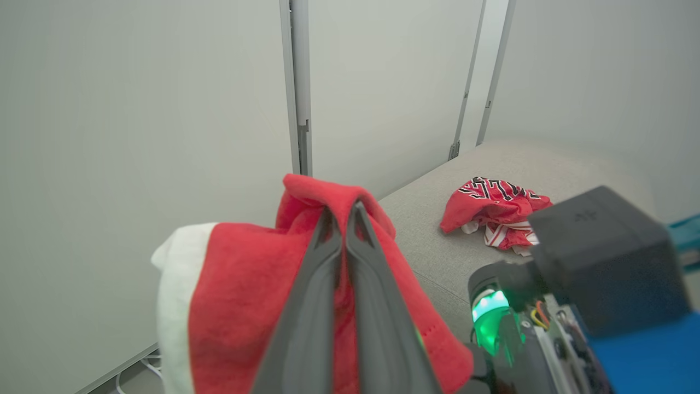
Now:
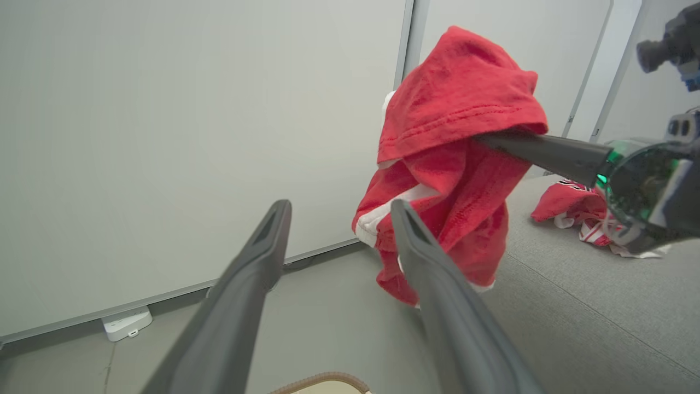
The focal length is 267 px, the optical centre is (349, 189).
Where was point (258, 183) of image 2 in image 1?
[135, 243]
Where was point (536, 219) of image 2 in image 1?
[445, 230]
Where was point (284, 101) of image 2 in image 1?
[142, 139]
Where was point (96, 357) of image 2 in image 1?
out of view
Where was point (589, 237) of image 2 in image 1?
[494, 242]
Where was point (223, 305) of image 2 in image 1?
on the gripper
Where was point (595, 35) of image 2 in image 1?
[477, 14]
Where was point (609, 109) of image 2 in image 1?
[496, 83]
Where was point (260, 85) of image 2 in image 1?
[101, 127]
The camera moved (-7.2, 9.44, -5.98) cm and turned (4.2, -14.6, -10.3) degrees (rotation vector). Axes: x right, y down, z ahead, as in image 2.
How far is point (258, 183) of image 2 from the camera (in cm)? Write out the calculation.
In image 1: (135, 243)
Lens distortion: small
Without the rotation = (135, 243) rotated by (-4.2, 14.6, 10.3) degrees = (221, 226)
Shift in y = 226 - 183 = 43 px
Pixels from centre = 226 - 189 = 37 px
Depth = (focal length * move down - pixels from centre * move ahead) / shift = (267 * 9.44 - 37 * (-5.98)) / 43 = (2520.48 - (-221.26)) / 43 = 2741.74 / 43 = 63.8 cm
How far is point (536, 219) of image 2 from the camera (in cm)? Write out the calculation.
In image 1: (445, 230)
Lens distortion: small
Without the rotation = (445, 230) rotated by (-4.2, 14.6, 10.3) degrees = (521, 283)
Shift in y = 283 - 219 = 64 px
Pixels from centre = 283 - 189 = 94 px
Depth = (focal length * move down - pixels from centre * move ahead) / shift = (267 * 9.44 - 94 * (-5.98)) / 64 = (2520.48 - (-562.12)) / 64 = 3082.6 / 64 = 48.2 cm
